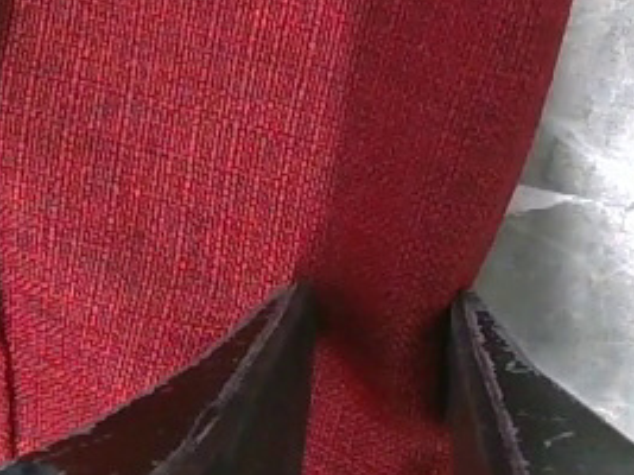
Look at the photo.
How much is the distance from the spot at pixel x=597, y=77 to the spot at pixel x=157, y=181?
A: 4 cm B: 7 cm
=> B
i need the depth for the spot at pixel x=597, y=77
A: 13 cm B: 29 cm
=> A
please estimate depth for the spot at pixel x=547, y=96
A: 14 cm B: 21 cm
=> A
